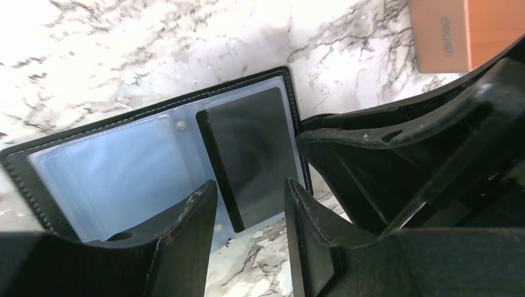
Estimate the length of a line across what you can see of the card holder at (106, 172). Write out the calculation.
Actual size ≈ 14.7 cm
Edge pixels: (40, 219), (295, 143)
Size in pixels = √((295 - 40)² + (219 - 143)²) = 266 px
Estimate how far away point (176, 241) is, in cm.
7.9
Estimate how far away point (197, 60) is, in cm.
15.2
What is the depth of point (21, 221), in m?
0.132
